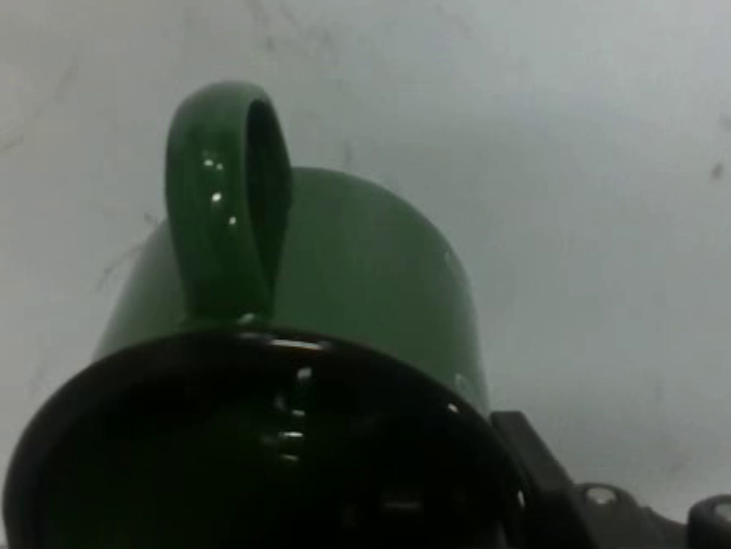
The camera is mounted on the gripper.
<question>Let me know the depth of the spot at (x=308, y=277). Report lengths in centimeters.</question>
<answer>I'd say 15.2 cm.</answer>
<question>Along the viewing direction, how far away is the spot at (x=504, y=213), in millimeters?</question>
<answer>The depth is 248 mm.</answer>
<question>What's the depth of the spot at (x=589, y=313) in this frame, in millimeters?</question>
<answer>The camera is 255 mm from the spot at (x=589, y=313).</answer>
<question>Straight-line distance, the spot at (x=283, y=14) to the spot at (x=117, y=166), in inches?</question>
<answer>approx 2.3 in</answer>
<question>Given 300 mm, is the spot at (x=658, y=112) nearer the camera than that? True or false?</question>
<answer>true</answer>
